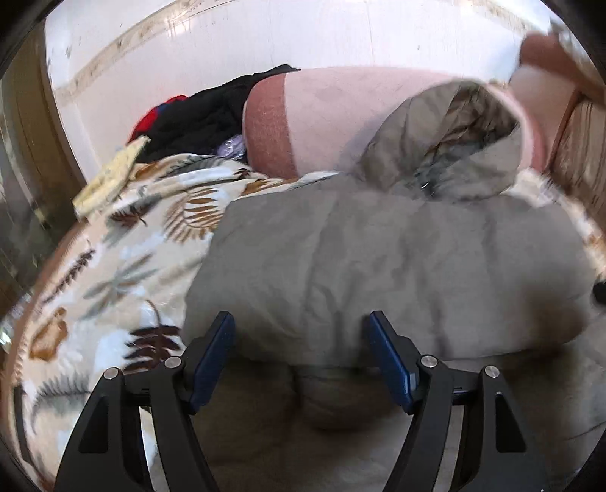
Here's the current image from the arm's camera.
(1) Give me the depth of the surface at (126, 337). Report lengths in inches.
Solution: ~6.8 in
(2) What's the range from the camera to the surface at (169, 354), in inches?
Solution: ~7.3 in
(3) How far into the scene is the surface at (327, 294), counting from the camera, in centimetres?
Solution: ~13.9 cm
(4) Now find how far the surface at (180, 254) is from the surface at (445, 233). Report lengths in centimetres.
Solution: ~30.8 cm
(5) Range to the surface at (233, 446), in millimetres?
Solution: ~106 mm
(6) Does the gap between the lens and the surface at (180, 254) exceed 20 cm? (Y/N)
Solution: Y
